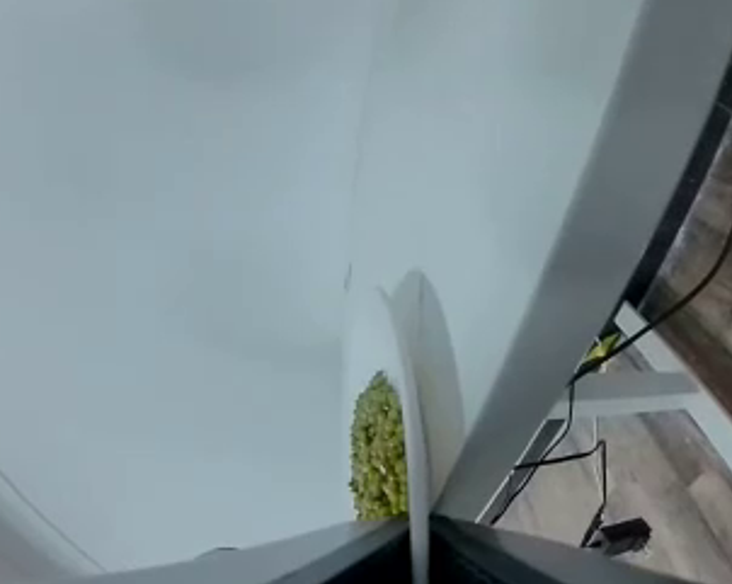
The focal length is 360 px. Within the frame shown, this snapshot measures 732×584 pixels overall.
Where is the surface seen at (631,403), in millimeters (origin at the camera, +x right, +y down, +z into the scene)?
(523, 213, 587)

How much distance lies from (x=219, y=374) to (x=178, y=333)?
0.476 feet

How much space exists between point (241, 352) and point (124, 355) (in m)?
0.295

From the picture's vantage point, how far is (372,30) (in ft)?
1.704

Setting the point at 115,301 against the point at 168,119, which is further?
the point at 115,301

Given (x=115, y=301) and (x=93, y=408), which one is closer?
(x=115, y=301)

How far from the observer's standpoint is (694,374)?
0.615 meters

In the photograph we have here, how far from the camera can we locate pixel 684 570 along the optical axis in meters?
0.531

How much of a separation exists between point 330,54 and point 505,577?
0.649 meters

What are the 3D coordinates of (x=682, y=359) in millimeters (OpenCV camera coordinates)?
(728, 140, 651)

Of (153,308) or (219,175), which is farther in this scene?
(153,308)

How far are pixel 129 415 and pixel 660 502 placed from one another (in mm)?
1466

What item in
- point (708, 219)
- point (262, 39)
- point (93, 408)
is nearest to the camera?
point (262, 39)

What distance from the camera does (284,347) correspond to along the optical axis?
0.838 m

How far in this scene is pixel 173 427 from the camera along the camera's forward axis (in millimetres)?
968

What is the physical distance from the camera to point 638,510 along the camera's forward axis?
721mm

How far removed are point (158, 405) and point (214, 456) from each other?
0.260 meters

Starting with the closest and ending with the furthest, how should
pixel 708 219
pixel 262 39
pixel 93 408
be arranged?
pixel 262 39 → pixel 708 219 → pixel 93 408

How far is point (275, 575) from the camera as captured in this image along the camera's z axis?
0.063 meters

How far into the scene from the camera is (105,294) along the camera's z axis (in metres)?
0.734

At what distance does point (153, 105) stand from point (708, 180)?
1111 mm

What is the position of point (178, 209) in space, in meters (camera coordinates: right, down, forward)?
(-0.344, -0.154, 0.656)

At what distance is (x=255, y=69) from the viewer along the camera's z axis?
54.3 cm
